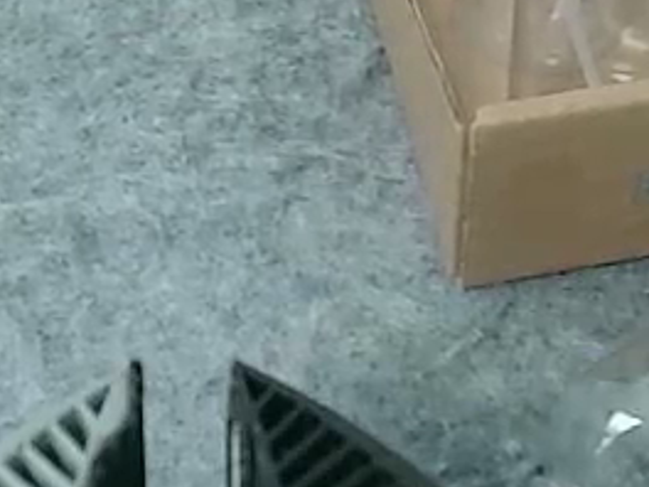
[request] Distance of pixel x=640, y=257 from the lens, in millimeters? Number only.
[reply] 244
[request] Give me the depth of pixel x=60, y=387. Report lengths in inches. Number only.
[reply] 9.3
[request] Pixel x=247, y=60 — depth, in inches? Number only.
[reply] 11.3
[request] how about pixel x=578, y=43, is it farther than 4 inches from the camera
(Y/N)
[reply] Y.
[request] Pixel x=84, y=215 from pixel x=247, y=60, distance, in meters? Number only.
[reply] 0.060
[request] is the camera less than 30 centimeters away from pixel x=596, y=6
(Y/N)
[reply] Y.
